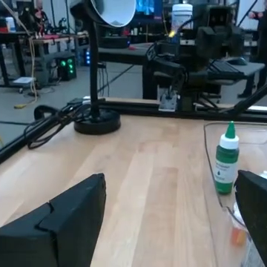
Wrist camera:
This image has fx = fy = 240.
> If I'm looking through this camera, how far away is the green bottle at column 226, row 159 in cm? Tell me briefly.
I'd say 37.1 centimeters.
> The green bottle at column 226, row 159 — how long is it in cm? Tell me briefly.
My estimate is 12.0 centimeters.
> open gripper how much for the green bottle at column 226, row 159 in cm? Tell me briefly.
3.3 centimeters or so.
